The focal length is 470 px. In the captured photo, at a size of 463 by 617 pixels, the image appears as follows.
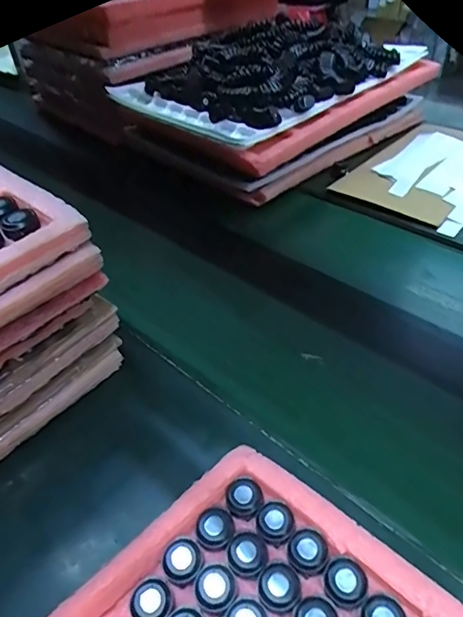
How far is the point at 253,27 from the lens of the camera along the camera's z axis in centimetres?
91.5

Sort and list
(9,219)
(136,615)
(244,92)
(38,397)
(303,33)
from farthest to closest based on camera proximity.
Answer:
1. (303,33)
2. (244,92)
3. (38,397)
4. (9,219)
5. (136,615)

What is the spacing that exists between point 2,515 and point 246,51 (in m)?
0.793

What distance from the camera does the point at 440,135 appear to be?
0.923 meters

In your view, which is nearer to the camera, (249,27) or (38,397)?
(38,397)

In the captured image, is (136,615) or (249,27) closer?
(136,615)

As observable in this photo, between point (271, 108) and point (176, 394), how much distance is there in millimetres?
458

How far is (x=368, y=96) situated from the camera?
84.0 centimetres

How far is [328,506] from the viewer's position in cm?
35.0

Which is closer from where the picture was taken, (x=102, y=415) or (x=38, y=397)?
(x=38, y=397)

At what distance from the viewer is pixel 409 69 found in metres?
0.881

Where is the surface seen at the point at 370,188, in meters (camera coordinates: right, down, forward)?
(0.227, -0.195, 0.770)

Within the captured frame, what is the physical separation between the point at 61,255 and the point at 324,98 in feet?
1.898

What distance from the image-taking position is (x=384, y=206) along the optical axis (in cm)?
73.4

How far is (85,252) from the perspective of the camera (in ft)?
1.271

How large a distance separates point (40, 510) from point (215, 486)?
198mm

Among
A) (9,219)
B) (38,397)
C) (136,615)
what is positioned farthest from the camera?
(38,397)

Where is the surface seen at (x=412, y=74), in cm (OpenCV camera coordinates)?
(34.0, -43.9, 88.9)

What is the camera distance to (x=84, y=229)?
1.269ft

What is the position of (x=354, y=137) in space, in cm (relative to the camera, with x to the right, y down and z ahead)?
(23.0, -32.0, 88.5)

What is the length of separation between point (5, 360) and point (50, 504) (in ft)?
0.511

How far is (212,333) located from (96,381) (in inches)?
8.49

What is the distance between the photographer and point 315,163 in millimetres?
828
